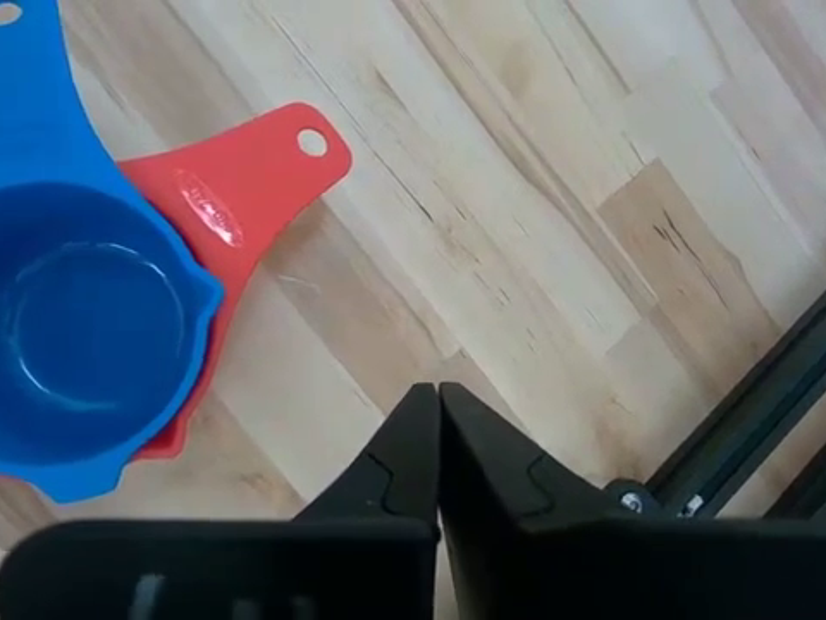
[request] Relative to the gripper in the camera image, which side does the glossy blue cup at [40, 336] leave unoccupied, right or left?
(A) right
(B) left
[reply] (A) right
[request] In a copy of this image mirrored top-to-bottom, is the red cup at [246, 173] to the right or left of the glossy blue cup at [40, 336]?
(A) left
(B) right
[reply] (B) right
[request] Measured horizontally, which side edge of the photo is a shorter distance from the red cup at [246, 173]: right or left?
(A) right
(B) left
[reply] (B) left
